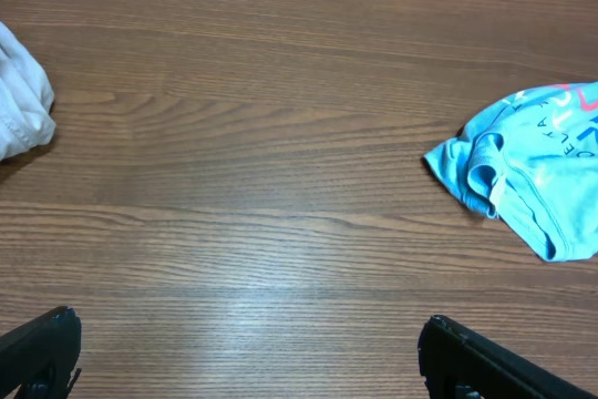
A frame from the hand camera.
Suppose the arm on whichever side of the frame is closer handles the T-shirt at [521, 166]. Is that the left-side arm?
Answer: no
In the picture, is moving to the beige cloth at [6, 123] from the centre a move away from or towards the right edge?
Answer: away from
